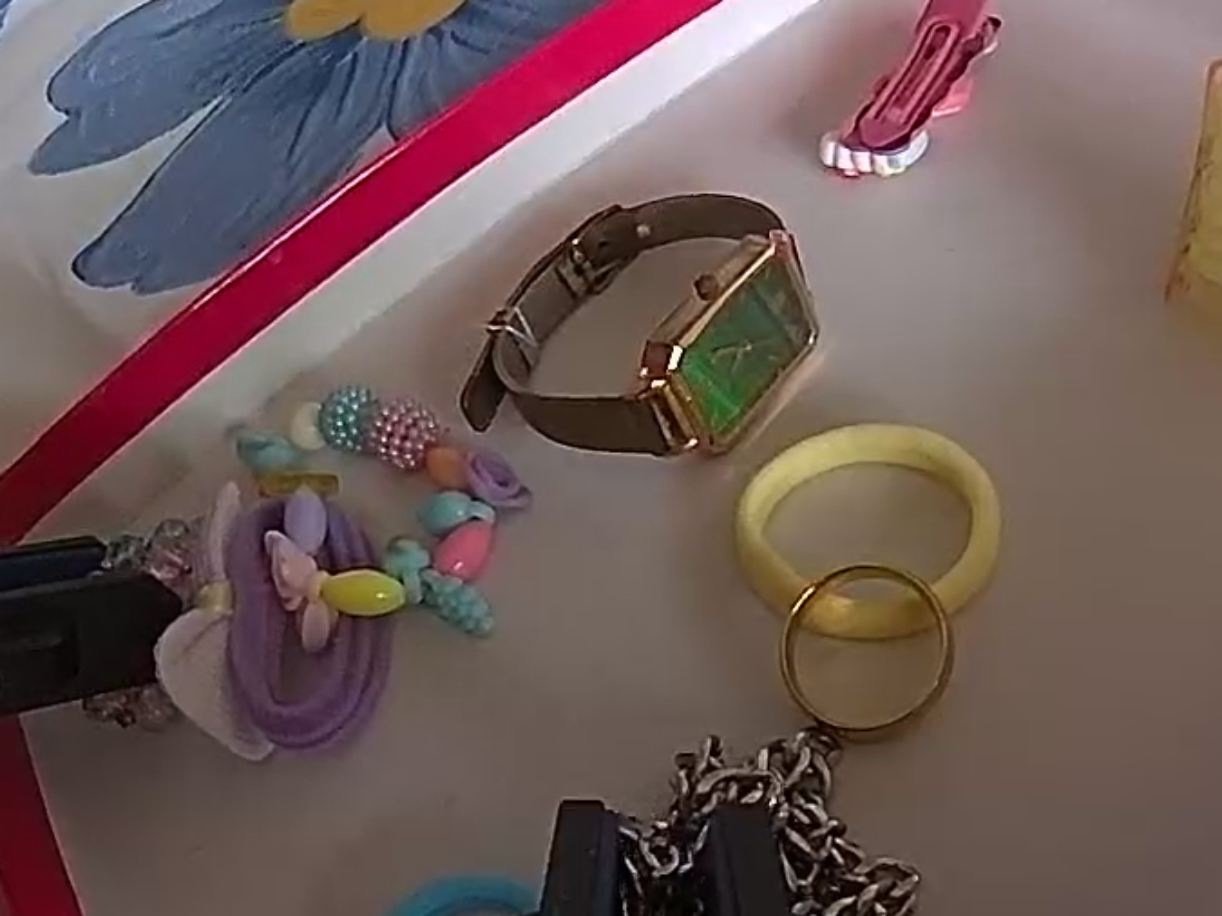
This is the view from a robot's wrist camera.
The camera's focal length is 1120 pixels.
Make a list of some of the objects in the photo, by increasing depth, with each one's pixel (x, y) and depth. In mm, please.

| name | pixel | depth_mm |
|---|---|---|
| yellow bangle | [837, 616] | 151 |
| purple hair tie | [295, 699] | 169 |
| brown strap wristwatch | [748, 326] | 176 |
| colorful beaded bracelet | [440, 571] | 179 |

